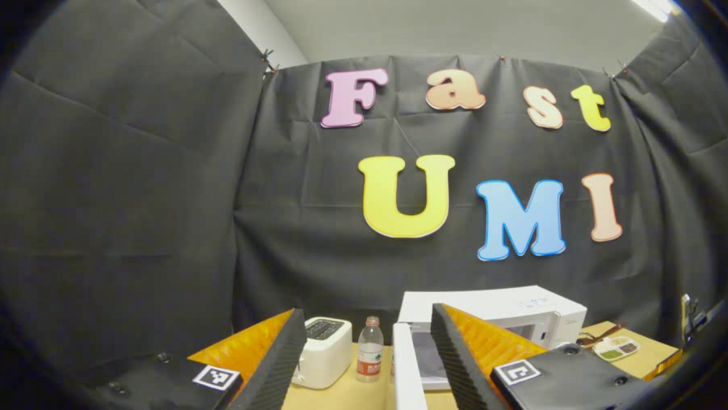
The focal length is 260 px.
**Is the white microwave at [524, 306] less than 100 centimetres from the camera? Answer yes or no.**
yes

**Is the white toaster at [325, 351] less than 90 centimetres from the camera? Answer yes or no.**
yes

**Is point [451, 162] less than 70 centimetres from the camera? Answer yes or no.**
no

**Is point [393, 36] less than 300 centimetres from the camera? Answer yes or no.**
yes

